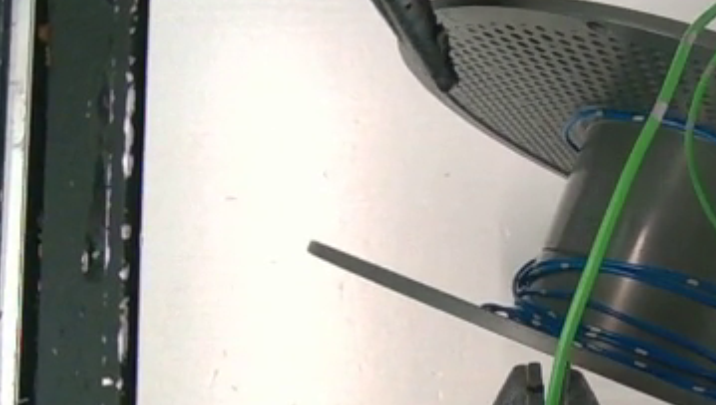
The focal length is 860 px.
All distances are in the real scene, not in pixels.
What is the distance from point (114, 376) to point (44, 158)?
0.104 m

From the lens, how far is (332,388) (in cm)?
36.2

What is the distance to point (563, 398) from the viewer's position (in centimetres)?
12.0

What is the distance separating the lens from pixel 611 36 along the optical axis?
0.176m

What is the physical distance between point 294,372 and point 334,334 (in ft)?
0.075

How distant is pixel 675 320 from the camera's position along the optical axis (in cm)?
18.6

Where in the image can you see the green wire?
[599,252]

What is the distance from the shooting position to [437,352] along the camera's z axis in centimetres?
35.2

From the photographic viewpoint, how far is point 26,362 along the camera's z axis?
0.405m

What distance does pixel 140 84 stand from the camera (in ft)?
1.355

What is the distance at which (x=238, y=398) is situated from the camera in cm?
37.4

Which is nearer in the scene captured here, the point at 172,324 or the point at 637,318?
the point at 637,318

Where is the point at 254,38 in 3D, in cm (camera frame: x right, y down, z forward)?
(-4.2, -7.0, 40.2)

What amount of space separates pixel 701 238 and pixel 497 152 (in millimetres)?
175

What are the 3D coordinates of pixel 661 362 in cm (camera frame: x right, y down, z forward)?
(6.8, 3.6, 18.5)

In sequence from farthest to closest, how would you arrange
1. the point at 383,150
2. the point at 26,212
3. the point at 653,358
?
1. the point at 26,212
2. the point at 383,150
3. the point at 653,358

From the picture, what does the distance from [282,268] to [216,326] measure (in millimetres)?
37

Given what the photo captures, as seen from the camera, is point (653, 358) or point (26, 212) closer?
point (653, 358)
